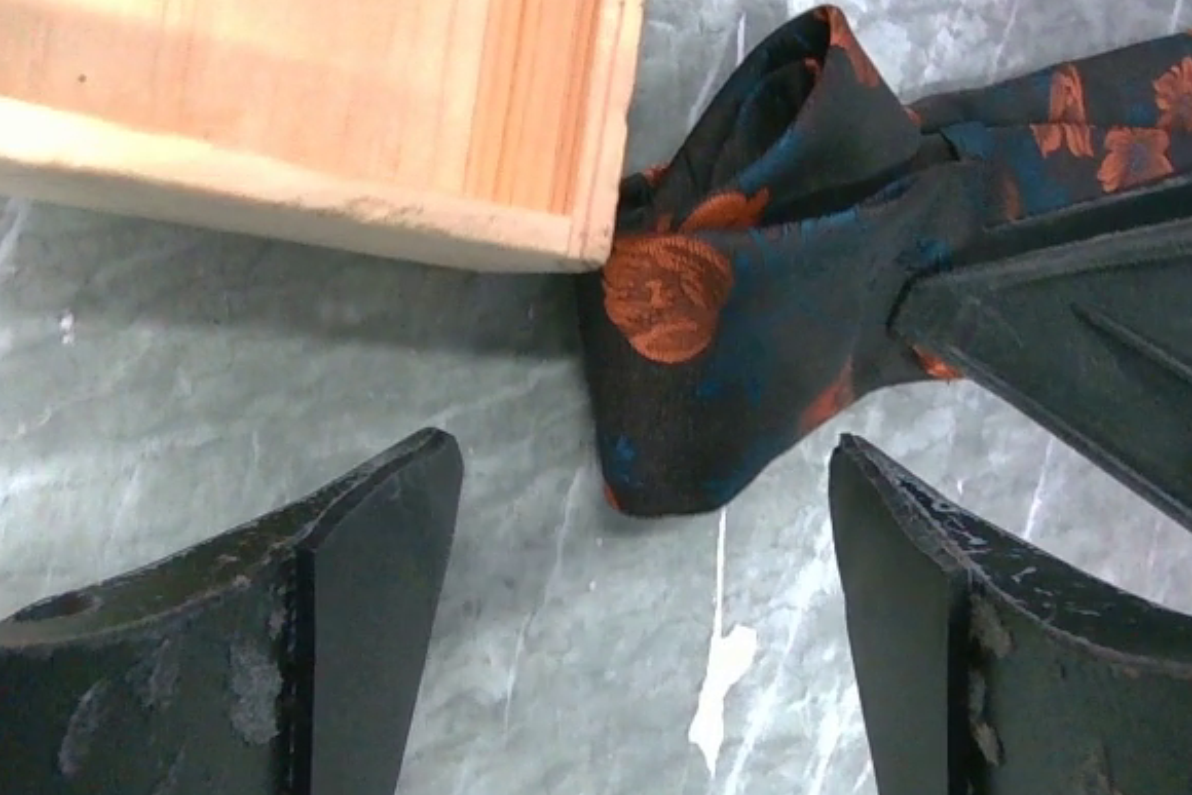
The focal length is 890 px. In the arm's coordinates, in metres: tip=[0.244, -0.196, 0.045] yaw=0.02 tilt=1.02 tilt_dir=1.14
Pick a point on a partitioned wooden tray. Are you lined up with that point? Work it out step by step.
Partitioned wooden tray: pixel (270, 42)
Spot straight below the gripper: (612, 445)
Gap right in the picture ≈ -0.053 m
Gap up in the picture ≈ 0.066 m
Picture right, in the arm's axes = (cos(yaw), sin(yaw)) = (cos(0.02), sin(0.02)) = (1.000, 0.020)
Picture up, in the arm's axes = (-sin(yaw), cos(yaw)) = (-0.020, 1.000)
Move = gap right × picture right + gap up × picture up = -0.053 × (1.000, 0.020) + 0.066 × (-0.020, 1.000) = (-0.054, 0.065) m
New position = tip + move = (0.244, -0.196) + (-0.054, 0.065) = (0.190, -0.131) m
Distance to move = √((-0.054)² + 0.065²) = 0.085 m
Lined up (within 0.02 m)? 0.085 ≥ 0.02, so no
